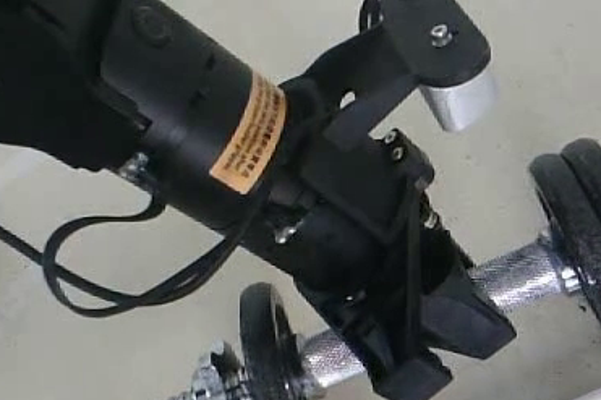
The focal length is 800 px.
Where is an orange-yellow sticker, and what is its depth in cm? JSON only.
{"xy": [247, 157], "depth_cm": 26.1}
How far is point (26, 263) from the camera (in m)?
0.547
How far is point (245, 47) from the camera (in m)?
0.575
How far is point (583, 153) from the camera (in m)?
0.287
